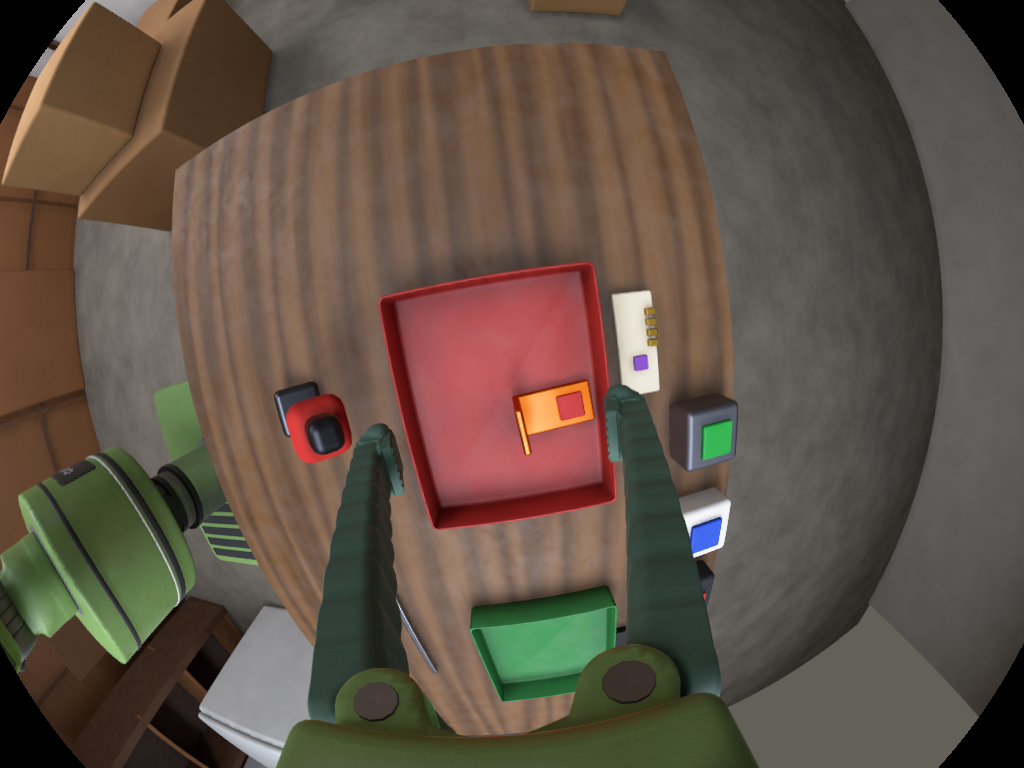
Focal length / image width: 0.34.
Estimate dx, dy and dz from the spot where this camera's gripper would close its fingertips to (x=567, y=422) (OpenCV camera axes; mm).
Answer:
(72, 11, 164)

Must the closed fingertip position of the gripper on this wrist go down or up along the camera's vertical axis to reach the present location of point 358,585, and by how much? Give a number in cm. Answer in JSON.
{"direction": "down", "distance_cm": 2.4}

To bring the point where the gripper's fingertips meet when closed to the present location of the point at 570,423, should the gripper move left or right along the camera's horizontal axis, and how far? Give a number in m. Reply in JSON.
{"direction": "right", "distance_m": 0.075}

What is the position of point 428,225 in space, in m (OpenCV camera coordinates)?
(-0.094, -0.179, 0.355)

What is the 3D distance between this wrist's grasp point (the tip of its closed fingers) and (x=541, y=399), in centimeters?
16.3

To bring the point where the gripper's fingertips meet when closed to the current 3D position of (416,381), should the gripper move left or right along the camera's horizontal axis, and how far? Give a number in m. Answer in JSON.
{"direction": "left", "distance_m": 0.102}

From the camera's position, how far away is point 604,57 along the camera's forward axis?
0.309m

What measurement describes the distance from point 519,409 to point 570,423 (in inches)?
3.48

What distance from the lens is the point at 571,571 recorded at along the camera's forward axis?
456 millimetres

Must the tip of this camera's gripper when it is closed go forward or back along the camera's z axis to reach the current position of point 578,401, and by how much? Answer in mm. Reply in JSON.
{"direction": "forward", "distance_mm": 154}

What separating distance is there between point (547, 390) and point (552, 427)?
1.75 inches

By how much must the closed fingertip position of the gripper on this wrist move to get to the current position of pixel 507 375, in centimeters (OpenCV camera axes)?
(0.2, -4.3, 15.9)

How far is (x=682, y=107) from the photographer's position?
32.7cm

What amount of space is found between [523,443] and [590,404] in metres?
0.101

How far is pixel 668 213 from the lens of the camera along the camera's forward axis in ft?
1.181

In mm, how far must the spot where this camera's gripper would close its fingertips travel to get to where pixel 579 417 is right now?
184

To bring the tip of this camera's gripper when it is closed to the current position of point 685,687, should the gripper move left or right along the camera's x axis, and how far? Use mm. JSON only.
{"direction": "right", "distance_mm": 39}

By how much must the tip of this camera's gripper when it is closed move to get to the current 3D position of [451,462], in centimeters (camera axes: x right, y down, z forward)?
(-6.6, 6.2, 17.8)

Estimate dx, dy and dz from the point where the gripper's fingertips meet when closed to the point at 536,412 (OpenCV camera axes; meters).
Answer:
(0.035, -0.001, 0.160)

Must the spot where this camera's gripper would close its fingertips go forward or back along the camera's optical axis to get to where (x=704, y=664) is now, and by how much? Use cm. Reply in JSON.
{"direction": "back", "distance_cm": 19.0}
